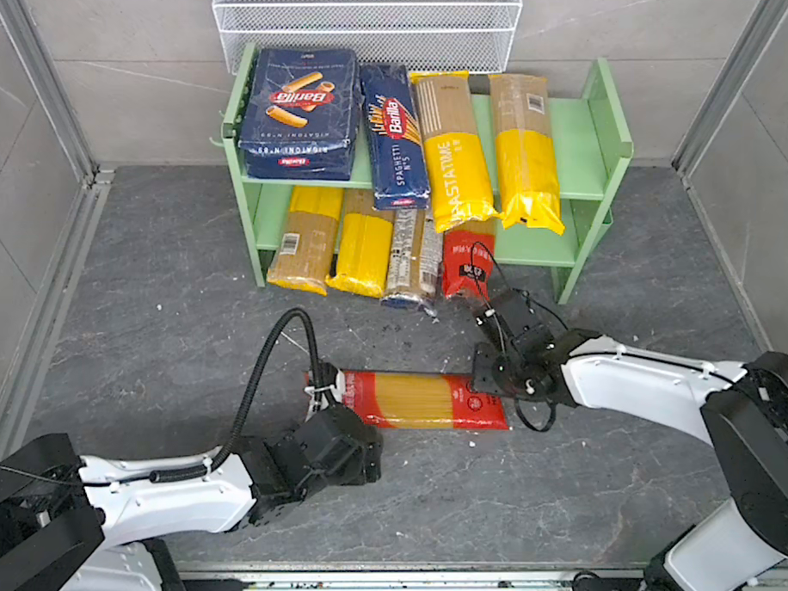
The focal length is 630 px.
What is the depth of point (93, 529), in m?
0.44
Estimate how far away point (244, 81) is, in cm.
84.2
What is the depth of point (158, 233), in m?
1.13
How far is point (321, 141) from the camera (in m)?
0.78
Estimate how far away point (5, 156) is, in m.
1.01
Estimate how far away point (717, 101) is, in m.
1.12
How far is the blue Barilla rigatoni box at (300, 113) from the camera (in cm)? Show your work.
Physical size ≈ 15.4 cm
Edge pixels: (241, 113), (359, 113)
Apparent size = 359 − 241 = 118 px
Depth = focal length × physical size / apparent size = 630 × 15.4 / 118 = 82.2 cm
